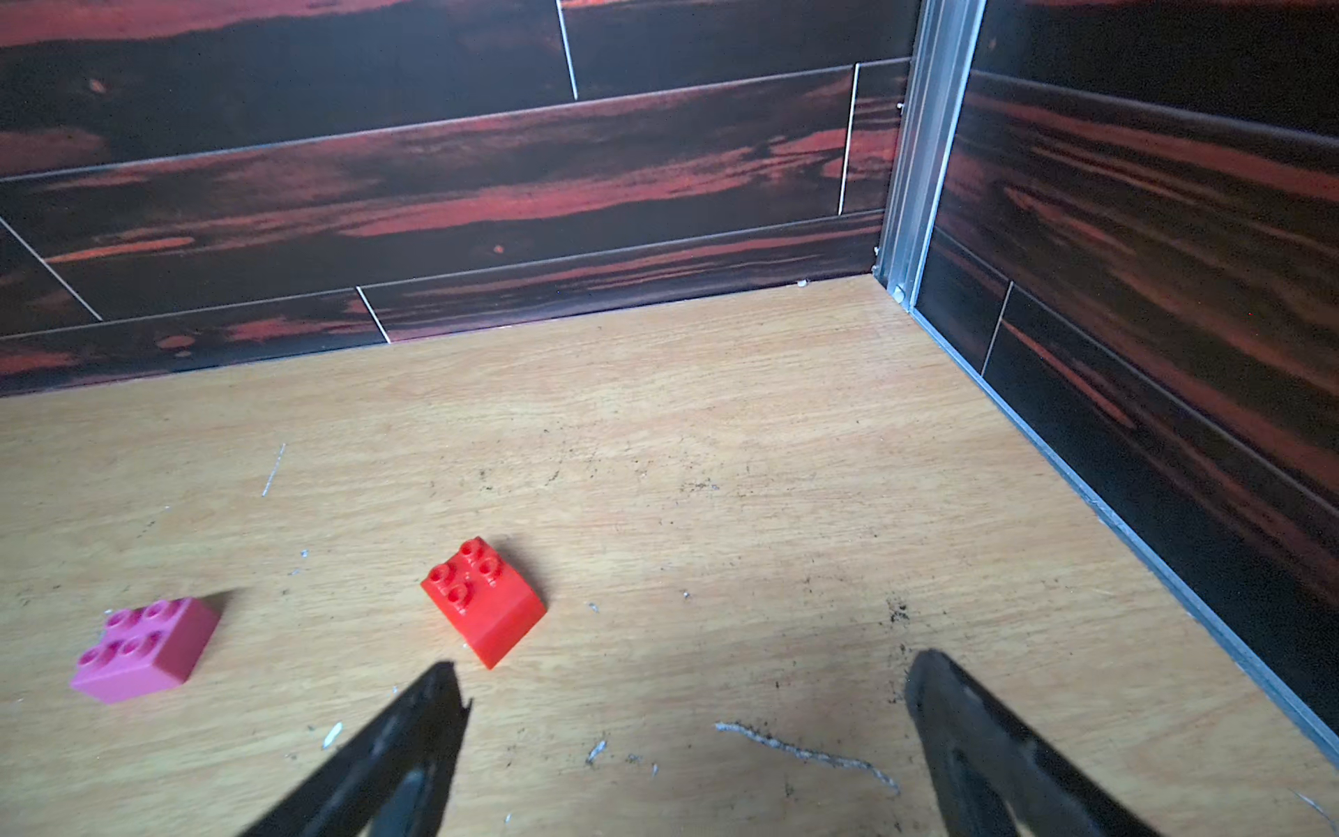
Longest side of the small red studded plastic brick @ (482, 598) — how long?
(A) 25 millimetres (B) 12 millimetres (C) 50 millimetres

(C) 50 millimetres

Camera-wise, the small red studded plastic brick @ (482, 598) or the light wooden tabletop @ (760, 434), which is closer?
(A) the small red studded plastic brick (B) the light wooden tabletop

(A) the small red studded plastic brick

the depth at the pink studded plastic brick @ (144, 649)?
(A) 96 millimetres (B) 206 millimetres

(B) 206 millimetres

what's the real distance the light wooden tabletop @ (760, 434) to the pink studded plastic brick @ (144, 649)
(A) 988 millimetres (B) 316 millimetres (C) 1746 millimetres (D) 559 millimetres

(B) 316 millimetres

